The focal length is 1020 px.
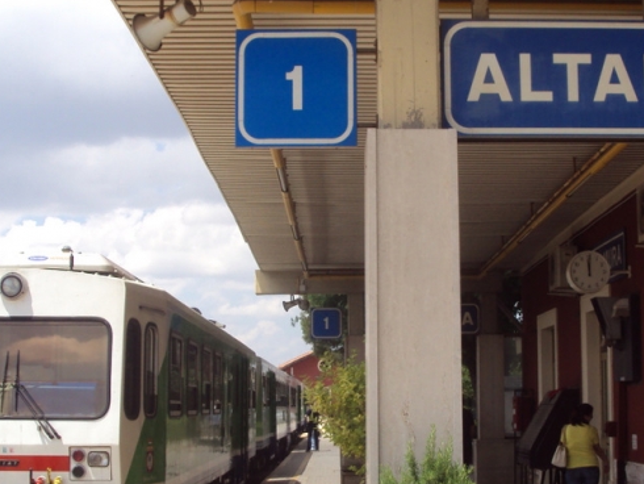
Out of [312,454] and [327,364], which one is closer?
[327,364]

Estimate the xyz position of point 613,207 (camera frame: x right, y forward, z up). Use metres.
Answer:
(3.59, 12.48, 0.43)

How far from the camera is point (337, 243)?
16.7 meters

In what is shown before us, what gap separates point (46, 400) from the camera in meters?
8.65

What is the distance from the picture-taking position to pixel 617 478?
1212cm

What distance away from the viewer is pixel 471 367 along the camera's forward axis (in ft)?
84.8

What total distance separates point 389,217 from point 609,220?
27.0 ft

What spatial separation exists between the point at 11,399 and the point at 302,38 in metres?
4.70

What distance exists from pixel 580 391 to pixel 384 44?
10082mm

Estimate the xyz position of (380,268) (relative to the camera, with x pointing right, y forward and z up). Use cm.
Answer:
(29, 514, -14)

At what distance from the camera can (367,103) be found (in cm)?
942

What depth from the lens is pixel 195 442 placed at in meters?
11.6

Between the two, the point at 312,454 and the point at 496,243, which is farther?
the point at 312,454

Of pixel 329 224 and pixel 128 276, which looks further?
pixel 329 224

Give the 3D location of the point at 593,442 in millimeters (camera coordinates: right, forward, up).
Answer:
(3053, 11251, -2253)

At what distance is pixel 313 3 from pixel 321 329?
45.8 feet

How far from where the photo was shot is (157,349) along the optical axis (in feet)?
31.6

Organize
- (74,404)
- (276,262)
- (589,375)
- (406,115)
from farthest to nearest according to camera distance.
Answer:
(276,262)
(589,375)
(74,404)
(406,115)

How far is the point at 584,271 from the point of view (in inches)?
501

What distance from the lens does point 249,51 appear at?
5458 mm

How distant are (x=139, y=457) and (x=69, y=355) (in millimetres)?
1066

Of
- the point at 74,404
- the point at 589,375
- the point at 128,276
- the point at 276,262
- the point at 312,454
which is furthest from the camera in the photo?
the point at 312,454

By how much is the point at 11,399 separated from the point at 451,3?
5.09m
